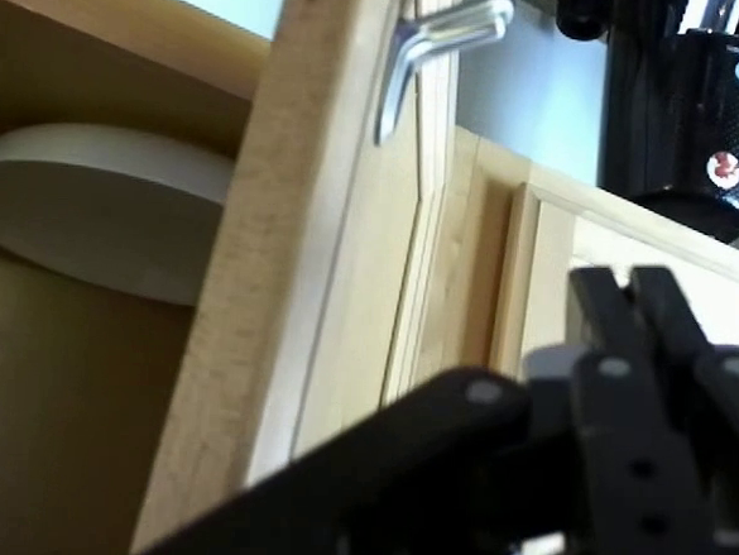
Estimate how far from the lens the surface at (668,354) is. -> 138 mm
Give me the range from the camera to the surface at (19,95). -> 541 mm
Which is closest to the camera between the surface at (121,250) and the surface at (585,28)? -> The surface at (121,250)
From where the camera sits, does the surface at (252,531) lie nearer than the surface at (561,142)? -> Yes
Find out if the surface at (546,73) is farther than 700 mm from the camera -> Yes
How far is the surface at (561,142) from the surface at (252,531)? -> 976 mm
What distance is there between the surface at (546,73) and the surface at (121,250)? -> 576 mm
